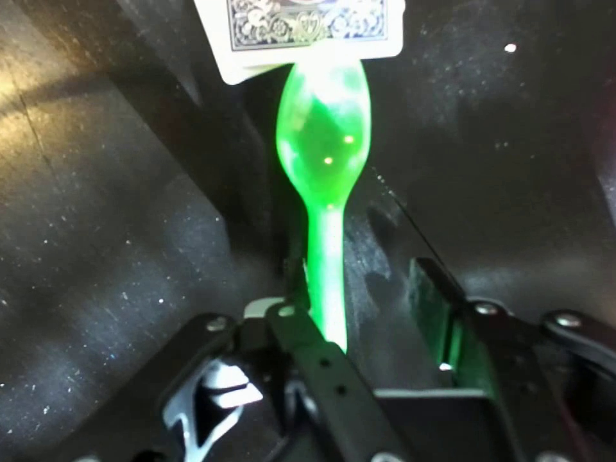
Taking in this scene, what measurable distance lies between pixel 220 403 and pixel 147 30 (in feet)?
0.392

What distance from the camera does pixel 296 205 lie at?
0.583ft

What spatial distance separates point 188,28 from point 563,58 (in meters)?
0.134

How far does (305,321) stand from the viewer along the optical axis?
12.2 centimetres

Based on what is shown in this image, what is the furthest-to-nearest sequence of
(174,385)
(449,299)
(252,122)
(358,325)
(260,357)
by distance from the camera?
(358,325) → (252,122) → (449,299) → (260,357) → (174,385)

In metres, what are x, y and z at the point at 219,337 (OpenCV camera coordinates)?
(-0.021, 0.026, 0.112)

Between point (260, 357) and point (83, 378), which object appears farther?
point (83, 378)

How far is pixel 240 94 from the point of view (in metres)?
0.164

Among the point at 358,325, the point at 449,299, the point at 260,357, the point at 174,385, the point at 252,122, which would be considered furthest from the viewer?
the point at 358,325

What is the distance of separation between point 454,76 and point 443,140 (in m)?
0.023

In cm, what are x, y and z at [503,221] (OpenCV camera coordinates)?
(7.7, -0.4, 19.3)

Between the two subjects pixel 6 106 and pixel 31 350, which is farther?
pixel 31 350

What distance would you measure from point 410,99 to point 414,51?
1.6 centimetres

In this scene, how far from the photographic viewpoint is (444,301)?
0.140 metres

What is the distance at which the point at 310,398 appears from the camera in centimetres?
8.8

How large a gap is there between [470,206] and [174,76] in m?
0.121

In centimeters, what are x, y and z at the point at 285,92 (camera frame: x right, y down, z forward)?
(-0.8, -4.7, 15.8)

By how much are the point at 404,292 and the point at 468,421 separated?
105mm

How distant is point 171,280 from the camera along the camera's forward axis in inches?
7.03

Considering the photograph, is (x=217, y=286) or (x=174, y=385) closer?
(x=174, y=385)

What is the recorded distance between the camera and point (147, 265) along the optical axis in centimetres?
17.5

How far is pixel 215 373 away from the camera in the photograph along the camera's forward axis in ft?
0.354

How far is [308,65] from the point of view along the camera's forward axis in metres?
0.156
